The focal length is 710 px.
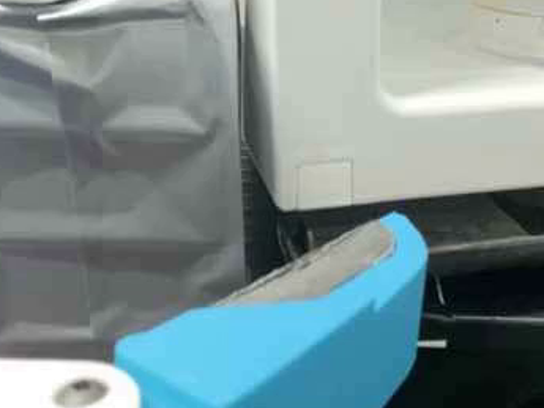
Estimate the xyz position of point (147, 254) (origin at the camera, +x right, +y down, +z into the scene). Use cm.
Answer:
(-3.9, 1.6, 22.7)

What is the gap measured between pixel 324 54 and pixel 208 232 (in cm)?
6.7

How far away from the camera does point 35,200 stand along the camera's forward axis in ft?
0.723

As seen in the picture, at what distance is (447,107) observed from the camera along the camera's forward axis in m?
0.231

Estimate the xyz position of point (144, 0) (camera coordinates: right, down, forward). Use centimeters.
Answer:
(-3.7, -5.9, 20.3)

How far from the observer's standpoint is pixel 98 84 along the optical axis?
0.679 ft

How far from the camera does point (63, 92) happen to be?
0.207 meters

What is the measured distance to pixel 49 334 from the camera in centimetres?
23.7

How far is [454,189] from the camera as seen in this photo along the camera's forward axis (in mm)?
242

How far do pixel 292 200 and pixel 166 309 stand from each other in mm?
53

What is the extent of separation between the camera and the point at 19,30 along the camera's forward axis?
19.9 cm

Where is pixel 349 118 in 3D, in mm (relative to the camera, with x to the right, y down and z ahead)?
(25, -27, 227)

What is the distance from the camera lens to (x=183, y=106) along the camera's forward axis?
213 mm

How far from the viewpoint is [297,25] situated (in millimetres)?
214

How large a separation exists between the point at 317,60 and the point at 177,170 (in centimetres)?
5.5

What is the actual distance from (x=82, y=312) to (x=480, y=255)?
0.128m

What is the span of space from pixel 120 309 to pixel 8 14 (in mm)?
96

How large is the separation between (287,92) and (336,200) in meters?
0.041
